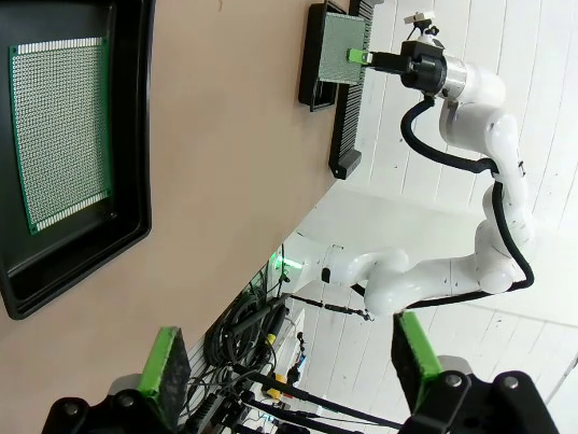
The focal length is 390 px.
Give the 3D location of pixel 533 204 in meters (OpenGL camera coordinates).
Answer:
(1.314, 0.063, -1.814)

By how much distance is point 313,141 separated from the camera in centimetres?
75.9

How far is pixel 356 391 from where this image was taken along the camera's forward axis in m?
2.706

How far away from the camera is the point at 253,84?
455mm

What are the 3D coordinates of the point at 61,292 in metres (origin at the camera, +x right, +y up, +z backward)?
(-0.147, -0.049, -0.220)

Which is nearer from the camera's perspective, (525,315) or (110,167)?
(110,167)

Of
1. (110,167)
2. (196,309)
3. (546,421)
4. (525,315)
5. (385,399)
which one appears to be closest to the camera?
(546,421)

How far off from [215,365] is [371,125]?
1537mm

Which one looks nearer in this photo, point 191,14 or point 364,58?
point 191,14

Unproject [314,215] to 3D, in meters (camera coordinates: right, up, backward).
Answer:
(0.152, 0.006, -2.298)

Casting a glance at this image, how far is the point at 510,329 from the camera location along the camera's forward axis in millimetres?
2018

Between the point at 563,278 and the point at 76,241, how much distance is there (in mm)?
2339

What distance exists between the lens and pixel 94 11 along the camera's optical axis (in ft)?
0.685

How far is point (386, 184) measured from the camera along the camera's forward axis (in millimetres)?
2073

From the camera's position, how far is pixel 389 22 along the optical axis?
179.7cm

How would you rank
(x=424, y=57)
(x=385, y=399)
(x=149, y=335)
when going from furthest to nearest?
1. (x=385, y=399)
2. (x=424, y=57)
3. (x=149, y=335)

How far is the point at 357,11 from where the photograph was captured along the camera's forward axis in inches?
29.90

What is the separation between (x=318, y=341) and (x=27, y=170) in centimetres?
264.3

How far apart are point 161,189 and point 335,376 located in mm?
2708

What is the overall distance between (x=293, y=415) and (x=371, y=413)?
2051 mm

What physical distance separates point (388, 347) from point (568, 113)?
72.29 inches

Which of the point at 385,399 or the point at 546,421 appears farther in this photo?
the point at 385,399

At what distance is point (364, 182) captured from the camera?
211.7cm
